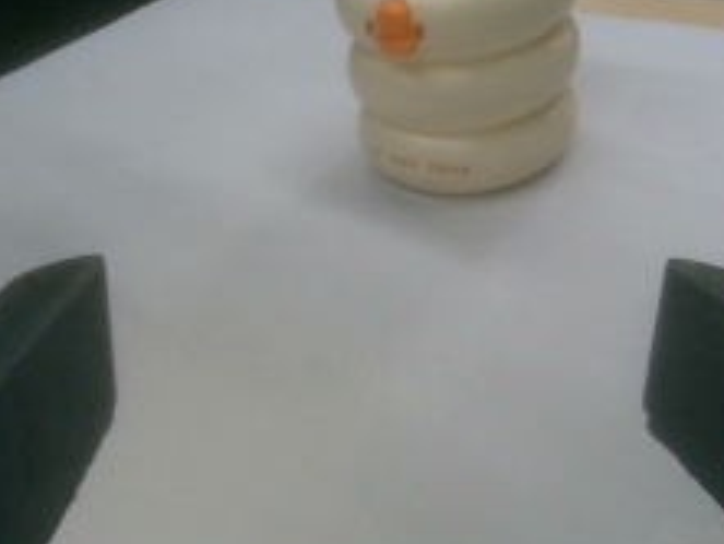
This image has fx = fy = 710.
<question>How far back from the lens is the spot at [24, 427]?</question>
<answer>~7.0 cm</answer>
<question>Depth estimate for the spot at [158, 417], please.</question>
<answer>~25.0 cm</answer>
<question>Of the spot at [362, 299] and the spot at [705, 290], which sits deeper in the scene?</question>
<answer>The spot at [362, 299]</answer>
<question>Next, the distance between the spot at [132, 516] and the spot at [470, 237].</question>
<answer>~17.0 cm</answer>
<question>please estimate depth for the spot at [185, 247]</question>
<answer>~32.7 cm</answer>
